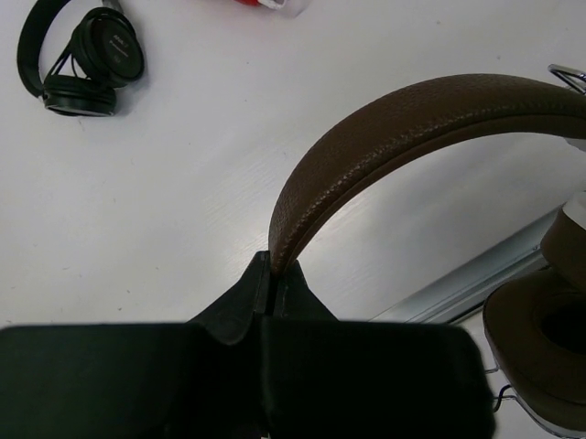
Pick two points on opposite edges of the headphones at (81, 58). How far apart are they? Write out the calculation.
Real span: about 8.9 cm
Edge pixels: (81, 22), (81, 114)
Span in pixels = 114 - 22 = 92 px
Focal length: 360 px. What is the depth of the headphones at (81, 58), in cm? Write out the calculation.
Depth = focal length * real span / span in pixels = 360 * 8.9 / 92 = 34.8 cm
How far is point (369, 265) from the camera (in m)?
0.350
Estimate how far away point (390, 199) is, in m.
0.342
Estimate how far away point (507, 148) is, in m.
0.313
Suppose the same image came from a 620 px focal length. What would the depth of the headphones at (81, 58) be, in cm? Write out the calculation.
Depth = focal length * real span / span in pixels = 620 * 8.9 / 92 = 60.0 cm
